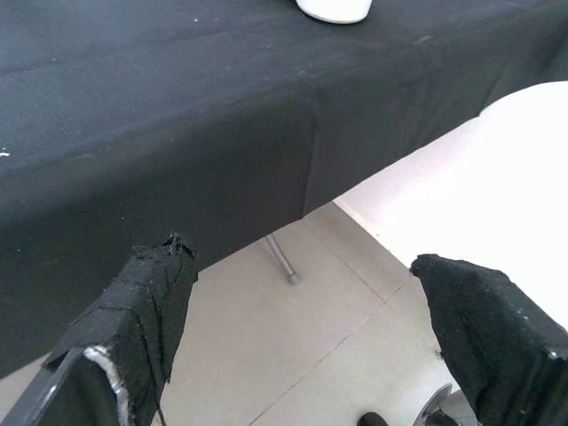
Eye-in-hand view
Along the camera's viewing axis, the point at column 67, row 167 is 170mm out.
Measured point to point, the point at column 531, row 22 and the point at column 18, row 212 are 491mm apart.
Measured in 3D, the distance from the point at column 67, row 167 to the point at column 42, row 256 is 50mm.
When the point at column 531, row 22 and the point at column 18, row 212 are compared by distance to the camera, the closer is the point at column 18, row 212.
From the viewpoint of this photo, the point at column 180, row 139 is 194mm away.
